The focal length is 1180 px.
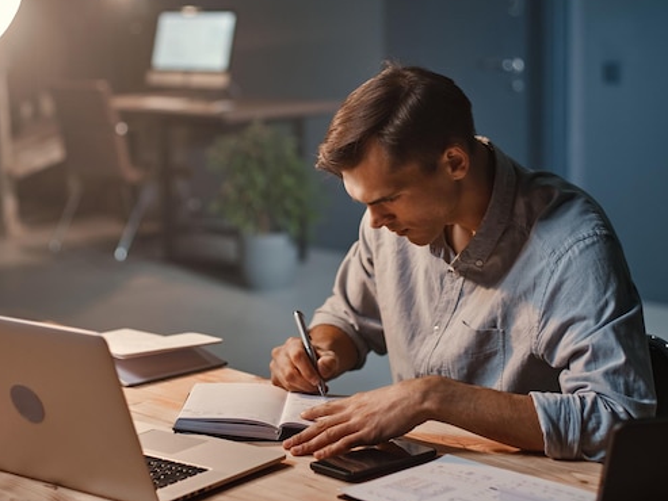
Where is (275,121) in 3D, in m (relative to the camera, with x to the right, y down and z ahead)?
(-0.33, -0.74, 6.76)

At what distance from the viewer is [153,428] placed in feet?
6.01

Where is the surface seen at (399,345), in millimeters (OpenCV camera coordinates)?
(120, 176, 2166)

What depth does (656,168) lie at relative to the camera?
5.44 meters

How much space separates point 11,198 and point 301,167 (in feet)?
8.53

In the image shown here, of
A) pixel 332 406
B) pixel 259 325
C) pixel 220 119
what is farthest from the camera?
pixel 220 119

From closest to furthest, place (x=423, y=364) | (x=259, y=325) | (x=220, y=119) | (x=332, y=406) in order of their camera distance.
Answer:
(x=332, y=406) < (x=423, y=364) < (x=259, y=325) < (x=220, y=119)

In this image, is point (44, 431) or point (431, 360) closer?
point (44, 431)

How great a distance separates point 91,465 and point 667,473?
730 millimetres

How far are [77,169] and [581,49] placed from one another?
2.97 m

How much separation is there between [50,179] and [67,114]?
1972 millimetres

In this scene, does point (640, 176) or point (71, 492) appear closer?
point (71, 492)

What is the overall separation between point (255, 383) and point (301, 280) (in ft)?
14.0

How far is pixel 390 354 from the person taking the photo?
220 centimetres

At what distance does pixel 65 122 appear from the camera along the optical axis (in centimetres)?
679

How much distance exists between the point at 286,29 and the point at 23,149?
82.7 inches

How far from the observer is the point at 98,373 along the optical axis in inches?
56.7

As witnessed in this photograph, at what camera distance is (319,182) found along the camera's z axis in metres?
6.44

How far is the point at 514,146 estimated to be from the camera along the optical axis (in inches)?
248

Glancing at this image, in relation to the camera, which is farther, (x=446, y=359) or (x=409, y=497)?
(x=446, y=359)

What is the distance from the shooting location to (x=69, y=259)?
6.96 metres

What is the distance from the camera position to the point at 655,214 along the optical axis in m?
5.49

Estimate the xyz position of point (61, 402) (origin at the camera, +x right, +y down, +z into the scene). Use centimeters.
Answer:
(-35, 20, 152)
